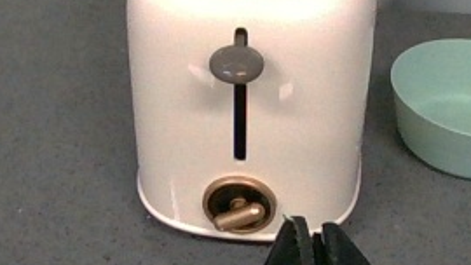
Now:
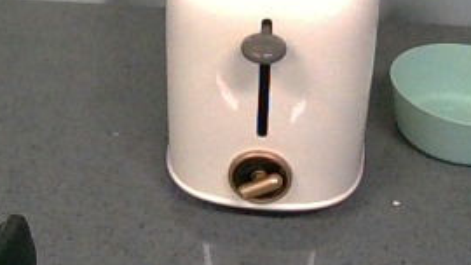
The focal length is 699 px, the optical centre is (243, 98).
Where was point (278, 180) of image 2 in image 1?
[259, 210]
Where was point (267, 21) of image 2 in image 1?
[242, 31]
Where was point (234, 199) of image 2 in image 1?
[211, 229]
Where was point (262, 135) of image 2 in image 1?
[240, 158]
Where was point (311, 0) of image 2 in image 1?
[294, 4]
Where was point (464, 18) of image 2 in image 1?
out of view
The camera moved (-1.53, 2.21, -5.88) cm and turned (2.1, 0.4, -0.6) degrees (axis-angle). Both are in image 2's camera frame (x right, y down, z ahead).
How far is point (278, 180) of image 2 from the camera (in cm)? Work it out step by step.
Match in image 1: (259, 210)
Lens distortion: small
Corrected for the turn = (259, 210) rotated by (-2.1, -0.4, 0.6) degrees = (253, 237)
Shift in y = 237 − 180 = 57 px
Pixels from centre = 237 − 98 = 139 px
Depth = (focal length × move down − pixels from centre × move ahead) ÷ shift = (699 × 2.21 − 139 × (-5.88)) ÷ 57 = (1544.79 − (-817.32)) ÷ 57 = 2362.11 ÷ 57 = 41.4 cm
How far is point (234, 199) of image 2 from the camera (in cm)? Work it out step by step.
Match in image 1: (211, 229)
Lens distortion: small
Corrected for the turn = (211, 229) rotated by (-2.1, -0.4, 0.6) degrees = (204, 255)
Shift in y = 255 − 199 = 56 px
Pixels from centre = 255 − 98 = 157 px
Depth = (focal length × move down − pixels from centre × move ahead) ÷ shift = (699 × 2.21 − 157 × (-5.88)) ÷ 56 = (1544.79 − (-923.16)) ÷ 56 = 2467.95 ÷ 56 = 44.1 cm
